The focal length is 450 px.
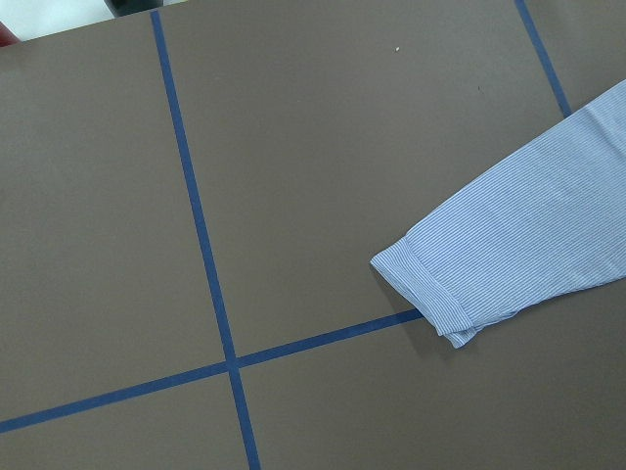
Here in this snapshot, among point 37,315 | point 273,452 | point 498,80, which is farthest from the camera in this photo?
point 498,80

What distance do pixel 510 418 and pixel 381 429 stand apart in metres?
0.118

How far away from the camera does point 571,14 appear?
1.655ft

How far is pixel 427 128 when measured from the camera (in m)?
0.478

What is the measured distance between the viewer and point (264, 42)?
50.0 centimetres

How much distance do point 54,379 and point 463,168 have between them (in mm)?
450

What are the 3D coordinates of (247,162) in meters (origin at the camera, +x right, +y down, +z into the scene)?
(-0.068, -0.078, 0.472)

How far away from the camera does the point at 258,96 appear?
48.7cm

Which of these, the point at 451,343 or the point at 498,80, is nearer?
the point at 451,343

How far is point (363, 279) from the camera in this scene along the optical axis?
0.445 metres

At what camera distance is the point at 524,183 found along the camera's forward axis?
1.514 ft

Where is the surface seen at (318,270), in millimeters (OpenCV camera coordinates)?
(5, 32, 447)

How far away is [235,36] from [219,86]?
0.062m

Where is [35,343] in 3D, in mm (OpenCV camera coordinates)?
(-266, 101, 435)

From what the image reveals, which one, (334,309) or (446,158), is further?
(446,158)

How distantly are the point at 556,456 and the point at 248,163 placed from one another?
0.403 m

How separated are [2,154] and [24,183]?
0.043m

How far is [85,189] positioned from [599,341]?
528 mm

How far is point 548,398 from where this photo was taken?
421 millimetres

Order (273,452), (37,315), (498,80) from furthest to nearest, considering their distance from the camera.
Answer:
1. (498,80)
2. (37,315)
3. (273,452)

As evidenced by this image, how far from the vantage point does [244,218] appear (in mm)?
459

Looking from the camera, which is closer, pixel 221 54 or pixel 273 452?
pixel 273 452

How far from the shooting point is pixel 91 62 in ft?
1.631
